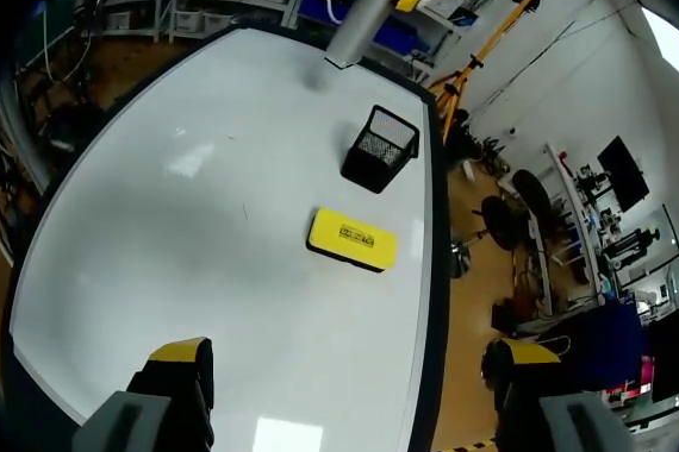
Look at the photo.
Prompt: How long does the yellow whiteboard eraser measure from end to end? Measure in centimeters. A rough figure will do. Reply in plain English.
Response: I'd guess 11 cm.

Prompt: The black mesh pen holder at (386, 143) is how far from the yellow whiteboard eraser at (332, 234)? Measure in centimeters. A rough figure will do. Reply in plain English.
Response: Around 13 cm, point to point.

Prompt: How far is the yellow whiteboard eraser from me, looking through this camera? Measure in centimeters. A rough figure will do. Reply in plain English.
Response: I'd estimate 29 cm.

